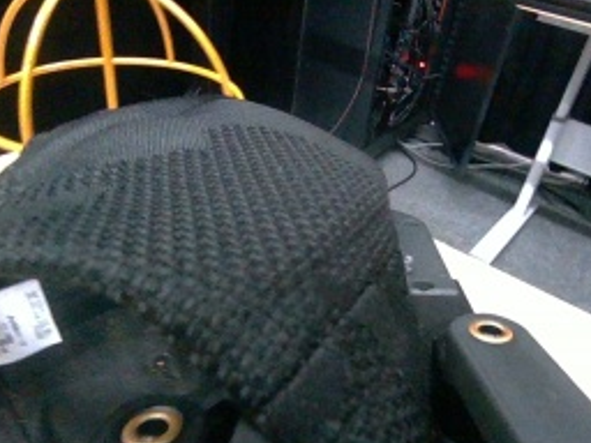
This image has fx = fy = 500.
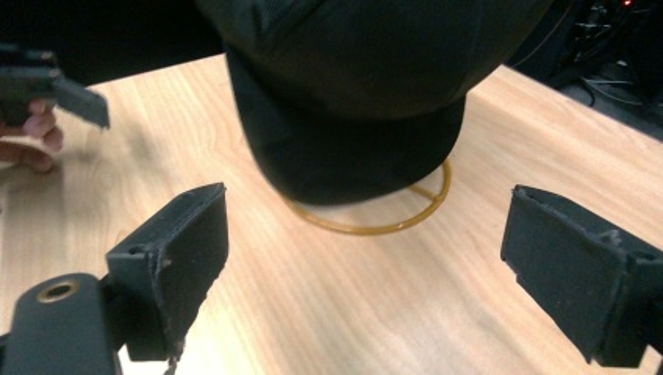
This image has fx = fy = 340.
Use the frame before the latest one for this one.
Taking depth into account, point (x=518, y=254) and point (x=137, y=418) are 1.69 meters apart.
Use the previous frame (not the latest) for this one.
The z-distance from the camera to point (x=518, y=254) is 1.58 meters.
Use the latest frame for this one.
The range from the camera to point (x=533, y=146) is 0.33 meters.
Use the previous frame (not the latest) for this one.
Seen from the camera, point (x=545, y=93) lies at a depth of 1.92 meters.
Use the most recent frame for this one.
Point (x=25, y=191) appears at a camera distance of 0.28 meters.
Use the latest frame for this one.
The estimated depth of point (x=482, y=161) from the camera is 0.31 meters.
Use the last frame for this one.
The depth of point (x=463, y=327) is 0.21 meters.
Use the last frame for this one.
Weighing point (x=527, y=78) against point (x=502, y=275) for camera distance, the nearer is point (x=502, y=275).
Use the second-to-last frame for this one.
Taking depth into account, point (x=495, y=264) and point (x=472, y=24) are 0.87 meters apart.
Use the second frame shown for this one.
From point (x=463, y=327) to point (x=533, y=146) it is 0.21 meters.
